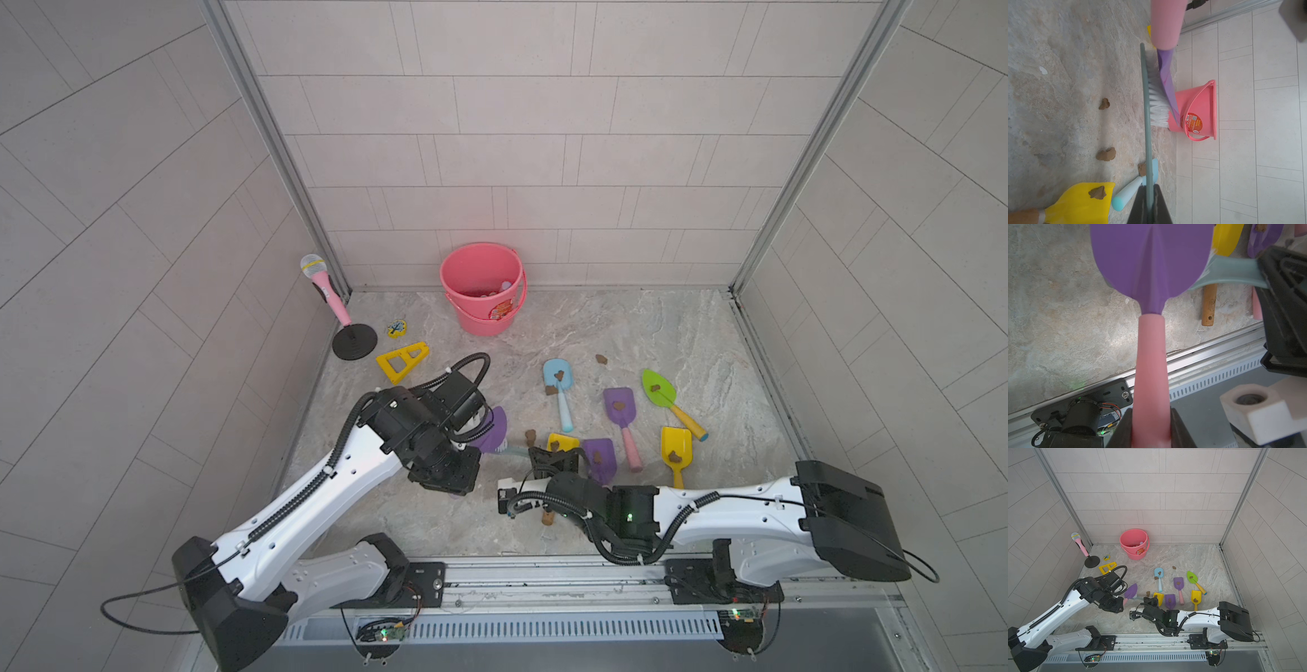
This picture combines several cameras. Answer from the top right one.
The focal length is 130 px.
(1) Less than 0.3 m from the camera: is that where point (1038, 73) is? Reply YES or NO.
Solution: YES
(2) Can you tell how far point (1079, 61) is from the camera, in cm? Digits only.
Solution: 19.4
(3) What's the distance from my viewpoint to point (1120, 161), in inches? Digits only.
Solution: 10.4
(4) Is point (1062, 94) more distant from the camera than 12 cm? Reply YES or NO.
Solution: YES
